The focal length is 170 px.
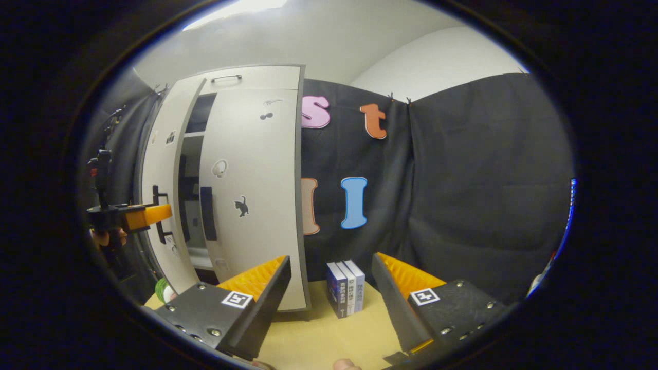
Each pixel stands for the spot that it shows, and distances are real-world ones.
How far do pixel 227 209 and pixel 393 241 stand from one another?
922 millimetres

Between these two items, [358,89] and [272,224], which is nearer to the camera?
[272,224]

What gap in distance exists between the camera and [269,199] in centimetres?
38.7

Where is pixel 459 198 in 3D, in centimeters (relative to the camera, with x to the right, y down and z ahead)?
(63.4, 5.4, 61.4)

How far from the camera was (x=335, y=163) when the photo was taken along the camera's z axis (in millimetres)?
800

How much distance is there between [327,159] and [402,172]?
442mm

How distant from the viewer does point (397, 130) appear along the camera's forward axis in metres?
0.875

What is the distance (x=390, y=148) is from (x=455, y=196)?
47.1cm

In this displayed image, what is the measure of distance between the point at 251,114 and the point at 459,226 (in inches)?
38.67

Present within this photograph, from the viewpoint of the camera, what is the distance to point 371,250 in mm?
891

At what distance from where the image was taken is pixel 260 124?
0.378m

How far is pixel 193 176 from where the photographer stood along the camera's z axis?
0.534 metres

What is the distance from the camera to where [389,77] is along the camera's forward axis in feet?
3.451

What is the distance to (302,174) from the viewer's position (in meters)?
0.759

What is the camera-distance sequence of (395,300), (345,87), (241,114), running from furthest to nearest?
1. (345,87)
2. (241,114)
3. (395,300)

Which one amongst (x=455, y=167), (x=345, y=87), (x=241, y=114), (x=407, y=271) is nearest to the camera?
(x=407, y=271)

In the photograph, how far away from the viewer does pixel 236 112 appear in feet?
1.157

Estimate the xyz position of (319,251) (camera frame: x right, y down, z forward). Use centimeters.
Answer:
(-5.2, 37.7, 81.0)

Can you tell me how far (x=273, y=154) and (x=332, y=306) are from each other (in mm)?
733

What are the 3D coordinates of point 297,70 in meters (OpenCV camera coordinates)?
(-0.107, -0.458, 0.413)

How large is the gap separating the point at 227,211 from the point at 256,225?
0.083m

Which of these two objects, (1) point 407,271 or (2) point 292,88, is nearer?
(1) point 407,271

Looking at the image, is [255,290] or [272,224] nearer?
[255,290]
